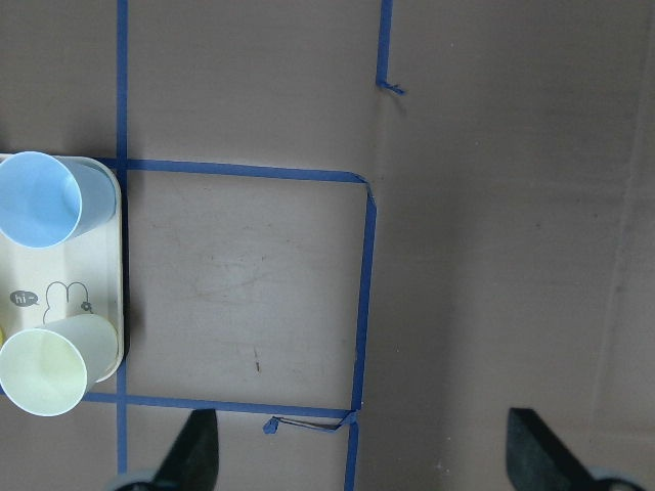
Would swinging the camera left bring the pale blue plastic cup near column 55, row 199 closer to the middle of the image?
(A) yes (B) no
A
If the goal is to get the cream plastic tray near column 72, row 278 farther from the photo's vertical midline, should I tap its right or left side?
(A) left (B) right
B
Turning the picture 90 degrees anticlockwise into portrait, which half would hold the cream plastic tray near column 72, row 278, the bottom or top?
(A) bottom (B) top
A
